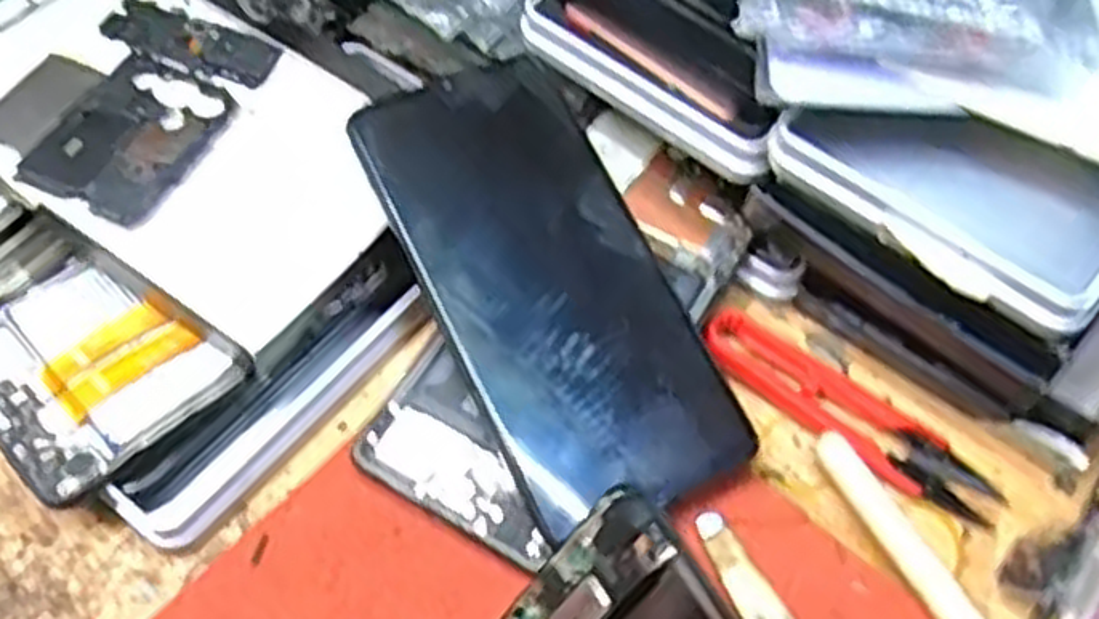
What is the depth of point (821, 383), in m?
0.33
